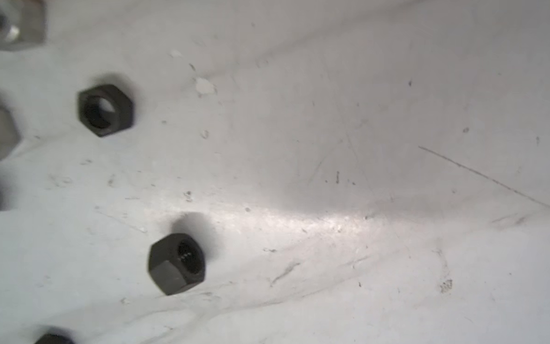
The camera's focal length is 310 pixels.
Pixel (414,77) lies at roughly 126 millimeters from the camera.
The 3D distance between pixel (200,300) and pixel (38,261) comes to 84 millimeters.
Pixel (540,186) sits 128 millimeters from the camera.
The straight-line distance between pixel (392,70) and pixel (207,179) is 93 millimeters.
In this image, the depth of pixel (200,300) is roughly 168 millimeters.
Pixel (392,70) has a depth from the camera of 126 millimeters.
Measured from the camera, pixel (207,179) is 150 millimeters away.
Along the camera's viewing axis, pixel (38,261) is 175 millimeters out.
